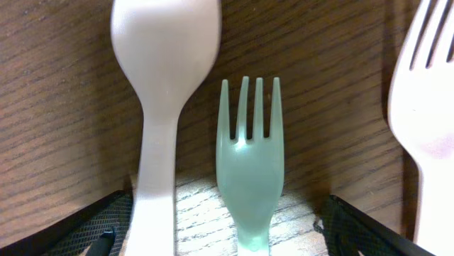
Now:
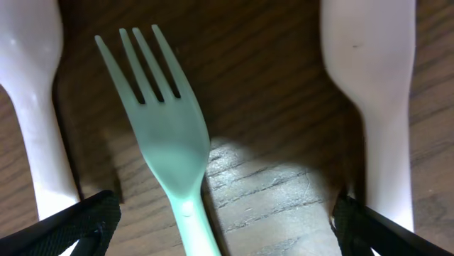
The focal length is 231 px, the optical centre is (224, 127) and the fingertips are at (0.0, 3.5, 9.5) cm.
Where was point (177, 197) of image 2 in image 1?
[246, 231]
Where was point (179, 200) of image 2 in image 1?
[247, 234]
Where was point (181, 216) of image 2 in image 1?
[247, 251]
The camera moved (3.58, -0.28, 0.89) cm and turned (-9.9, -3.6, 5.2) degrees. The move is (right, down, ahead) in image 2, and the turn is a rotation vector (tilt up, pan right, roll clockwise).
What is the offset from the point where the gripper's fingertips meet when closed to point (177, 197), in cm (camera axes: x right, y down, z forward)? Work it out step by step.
In image 1: (246, 231)
Lens distortion: small
With the camera's turn undone = (246, 231) rotated by (9.9, 3.6, -5.2) degrees = (266, 184)
Disparity in x = 266 - 177 = 89 px
Pixels from centre = 266 - 224 = 42 px
Depth = (focal length · move right - pixels from centre · move ahead) / disparity = (231 · 3.58 - 42 · 0.89) / 89 = (826.98 - 37.38) / 89 = 789.6 / 89 = 8.9 cm
Right of the camera = (x - centre x) · depth / focal length = (177 - 224) · 8.9 / 231 = -1.8 cm
Down from the camera = (y - centre y) · depth / focal length = (197 - 127) · 8.9 / 231 = 2.7 cm
Offset = (right, down, depth) - fingertips = (-1.8, 2.7, 8.9) - (0.0, 3.5, 9.5) = (-1.8, -0.8, -0.6) cm
Would the fingertips close on that exact spot? yes
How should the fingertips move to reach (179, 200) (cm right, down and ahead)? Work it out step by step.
In image 1: (247, 234)
Lens distortion: small
With the camera's turn undone = (247, 234) rotated by (9.9, 3.6, -5.2) degrees = (267, 186)
Disparity in x = 267 - 179 = 88 px
Pixels from centre = 267 - 224 = 43 px
Depth = (focal length · move right - pixels from centre · move ahead) / disparity = (231 · 3.58 - 43 · 0.89) / 88 = (826.98 - 38.27) / 88 = 788.71 / 88 = 9.0 cm
Right of the camera = (x - centre x) · depth / focal length = (179 - 224) · 9.0 / 231 = -1.8 cm
Down from the camera = (y - centre y) · depth / focal length = (200 - 127) · 9.0 / 231 = 2.8 cm
Offset = (right, down, depth) - fingertips = (-1.8, 2.8, 9.0) - (0.0, 3.5, 9.5) = (-1.8, -0.7, -0.5) cm
Would the fingertips close on that exact spot? yes
